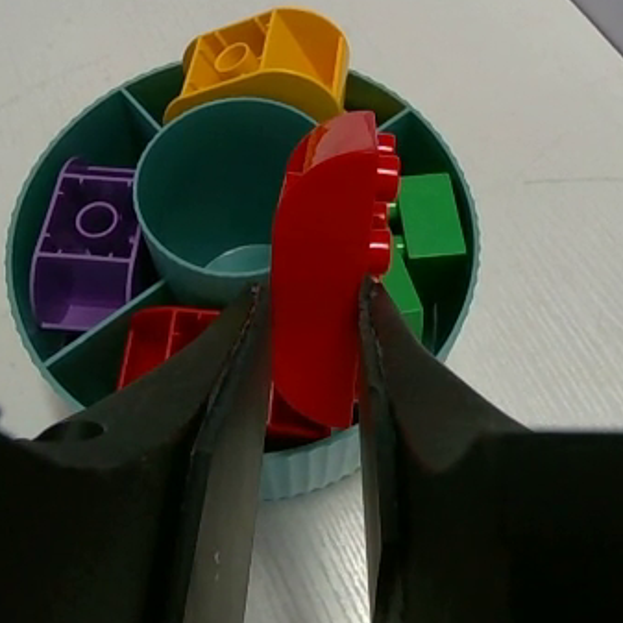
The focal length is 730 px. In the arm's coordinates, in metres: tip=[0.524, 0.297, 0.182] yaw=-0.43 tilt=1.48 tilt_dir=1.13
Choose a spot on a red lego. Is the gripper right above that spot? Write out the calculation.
Red lego: at (331, 235)
Where the gripper would land: (315, 300)
Offset right in the picture ≈ 0.002 m
Offset up in the picture ≈ 0.005 m
Picture right, in the arm's axes = (cos(yaw), sin(yaw)) = (cos(-0.43), sin(-0.43)) = (0.909, -0.417)
Picture up, in the arm's axes = (-sin(yaw), cos(yaw)) = (0.417, 0.909)
Move = offset right × picture right + offset up × picture up = 0.002 × (0.909, -0.417) + 0.005 × (0.417, 0.909) = (0.004, 0.004) m
Target = tip + move = (0.524, 0.297) + (0.004, 0.004) = (0.528, 0.301) m
Distance to move = √(0.004² + 0.004²) = 0.006 m
Lined up (within 0.02 m)? 0.006 < 0.02, so yes
